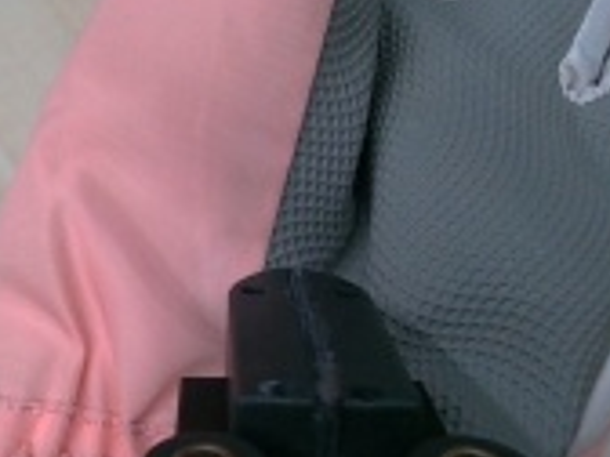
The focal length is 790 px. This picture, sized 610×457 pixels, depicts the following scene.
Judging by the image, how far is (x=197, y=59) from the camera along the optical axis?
11.7cm

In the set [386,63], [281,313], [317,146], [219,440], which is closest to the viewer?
[219,440]

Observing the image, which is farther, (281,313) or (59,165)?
(59,165)

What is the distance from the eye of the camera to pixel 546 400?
3.93 inches

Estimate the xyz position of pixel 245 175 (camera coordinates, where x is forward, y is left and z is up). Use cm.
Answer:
(11.5, 0.9, 0.8)

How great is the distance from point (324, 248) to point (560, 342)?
0.116ft

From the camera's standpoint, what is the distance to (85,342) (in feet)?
0.362

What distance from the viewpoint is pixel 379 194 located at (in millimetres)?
123

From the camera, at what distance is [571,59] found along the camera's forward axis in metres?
0.148

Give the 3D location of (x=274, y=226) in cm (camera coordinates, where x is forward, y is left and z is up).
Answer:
(11.5, 0.5, 0.0)

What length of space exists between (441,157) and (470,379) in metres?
0.036

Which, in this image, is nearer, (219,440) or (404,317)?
(219,440)

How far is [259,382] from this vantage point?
0.079 metres

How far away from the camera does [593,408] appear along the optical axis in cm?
10.2

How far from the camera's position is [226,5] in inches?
4.56

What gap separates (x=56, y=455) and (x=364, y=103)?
0.068 metres

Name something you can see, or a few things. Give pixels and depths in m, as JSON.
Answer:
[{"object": "glove", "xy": [535, 114], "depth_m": 0.135}]

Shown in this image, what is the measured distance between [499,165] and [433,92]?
0.73 inches
